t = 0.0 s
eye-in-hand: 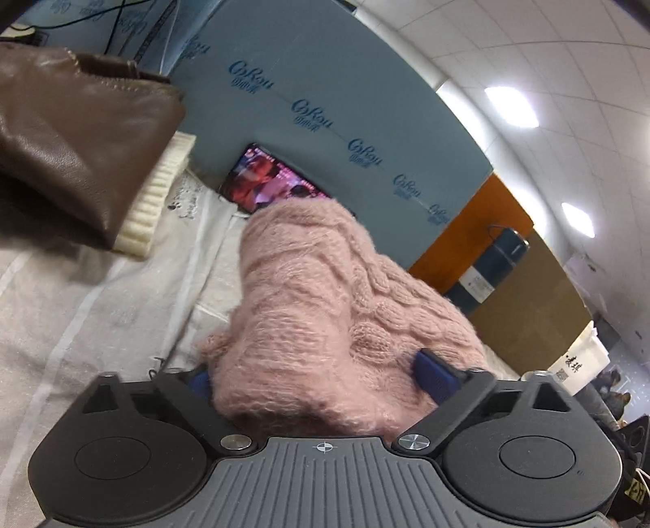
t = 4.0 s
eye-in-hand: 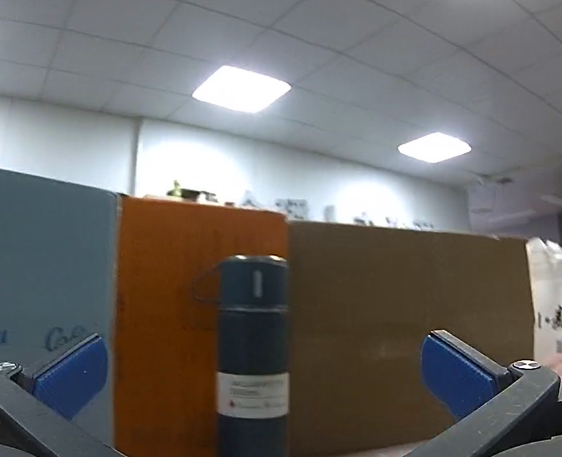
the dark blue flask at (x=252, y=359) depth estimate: 0.4 metres
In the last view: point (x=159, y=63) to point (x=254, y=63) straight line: 0.7 metres
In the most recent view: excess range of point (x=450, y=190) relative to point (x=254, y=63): 2.8 metres
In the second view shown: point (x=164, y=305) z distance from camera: 0.5 metres
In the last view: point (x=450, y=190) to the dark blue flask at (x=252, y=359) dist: 6.2 metres
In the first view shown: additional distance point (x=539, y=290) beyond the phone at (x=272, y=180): 0.3 metres
